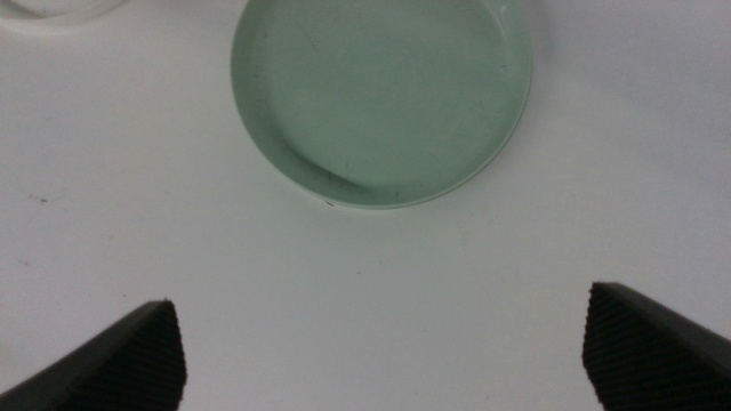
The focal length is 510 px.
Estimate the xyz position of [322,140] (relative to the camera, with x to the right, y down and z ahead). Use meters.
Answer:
(-0.022, -0.042, 0.324)

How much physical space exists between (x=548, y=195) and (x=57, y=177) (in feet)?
1.010

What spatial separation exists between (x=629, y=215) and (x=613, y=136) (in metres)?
0.049

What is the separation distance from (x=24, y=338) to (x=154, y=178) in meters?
0.123

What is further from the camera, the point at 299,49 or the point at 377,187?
the point at 299,49

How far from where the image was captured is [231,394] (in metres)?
0.299

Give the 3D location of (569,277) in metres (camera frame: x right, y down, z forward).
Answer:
(0.122, 0.040, 0.300)

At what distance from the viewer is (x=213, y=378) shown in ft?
0.990

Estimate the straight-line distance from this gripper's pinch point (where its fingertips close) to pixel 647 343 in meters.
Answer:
0.052

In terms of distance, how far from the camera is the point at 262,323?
1.004ft

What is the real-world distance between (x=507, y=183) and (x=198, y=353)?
0.211 m

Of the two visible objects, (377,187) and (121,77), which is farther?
(121,77)

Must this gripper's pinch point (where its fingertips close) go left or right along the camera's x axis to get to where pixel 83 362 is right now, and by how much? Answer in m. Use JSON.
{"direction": "left", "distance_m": 0.055}

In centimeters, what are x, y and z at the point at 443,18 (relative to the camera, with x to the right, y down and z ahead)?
(5.6, -12.3, 33.6)

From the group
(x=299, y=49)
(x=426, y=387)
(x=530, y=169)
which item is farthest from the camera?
(x=299, y=49)

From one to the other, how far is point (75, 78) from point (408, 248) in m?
0.247

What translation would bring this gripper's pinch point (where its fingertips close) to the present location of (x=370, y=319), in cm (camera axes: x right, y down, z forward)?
(0.0, 3.3, 18.3)

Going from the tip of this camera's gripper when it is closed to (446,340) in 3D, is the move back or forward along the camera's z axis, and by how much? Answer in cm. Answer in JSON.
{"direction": "forward", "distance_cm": 17.8}

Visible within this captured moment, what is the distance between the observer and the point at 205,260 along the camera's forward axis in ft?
1.036

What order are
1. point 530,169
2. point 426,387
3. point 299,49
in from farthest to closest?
point 299,49 > point 530,169 > point 426,387

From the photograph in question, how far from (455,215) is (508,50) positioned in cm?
11.2

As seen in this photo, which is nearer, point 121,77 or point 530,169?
point 530,169

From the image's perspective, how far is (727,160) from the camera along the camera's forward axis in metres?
0.308

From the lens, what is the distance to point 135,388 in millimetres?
99

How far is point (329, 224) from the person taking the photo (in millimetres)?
315

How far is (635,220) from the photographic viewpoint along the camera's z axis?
0.304 metres

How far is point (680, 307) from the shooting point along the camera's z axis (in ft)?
0.961
